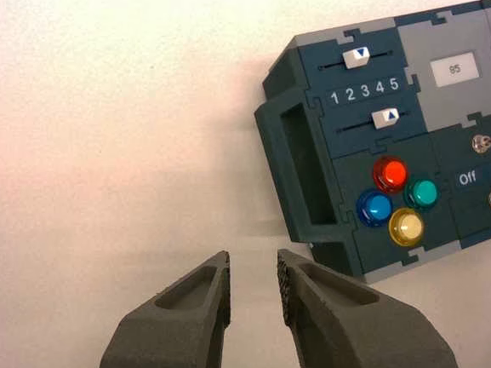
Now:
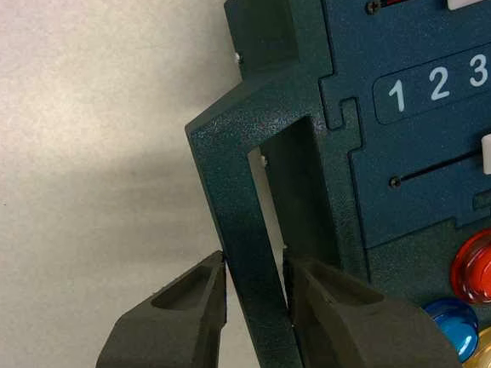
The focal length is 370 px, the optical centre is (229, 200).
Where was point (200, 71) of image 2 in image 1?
[250, 113]
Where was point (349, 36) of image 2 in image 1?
[313, 76]
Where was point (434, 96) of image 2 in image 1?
[349, 98]
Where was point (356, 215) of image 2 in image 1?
[325, 143]
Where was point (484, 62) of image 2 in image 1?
[366, 88]
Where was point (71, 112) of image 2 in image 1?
[190, 128]
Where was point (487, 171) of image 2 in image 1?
[377, 127]
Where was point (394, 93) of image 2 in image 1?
[333, 96]
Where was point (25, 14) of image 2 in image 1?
[175, 86]
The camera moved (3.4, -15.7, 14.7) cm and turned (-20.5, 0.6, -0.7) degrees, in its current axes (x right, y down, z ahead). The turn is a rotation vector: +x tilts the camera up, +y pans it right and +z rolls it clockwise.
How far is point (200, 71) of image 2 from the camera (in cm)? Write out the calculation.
In image 1: (250, 113)
Lens distortion: small
Corrected for the turn = (250, 113) rotated by (20.5, -0.6, 0.7) degrees = (251, -47)
Parallax in y = -47 - 71 = -118 px
Pixels from centre = -47 - 200 = -247 px
Depth = (focal length * move down - pixels from centre * move ahead) / parallax = (370 * (-15.7) - (-247) * 14.7) / (-118) = (-5809 - (-3630.9)) / (-118) = -2178.1 / (-118) = 18.5 cm
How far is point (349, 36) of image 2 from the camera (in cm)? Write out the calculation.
In image 1: (313, 76)
Lens distortion: small
Corrected for the turn = (313, 76) rotated by (20.5, -0.6, 0.7) degrees = (330, -98)
Parallax in y = -98 - 36 = -134 px
Pixels from centre = -98 - 200 = -298 px
Depth = (focal length * move down - pixels from centre * move ahead) / parallax = (370 * (-15.7) - (-298) * 14.7) / (-134) = (-5809 - (-4380.6)) / (-134) = -1428.4 / (-134) = 10.7 cm
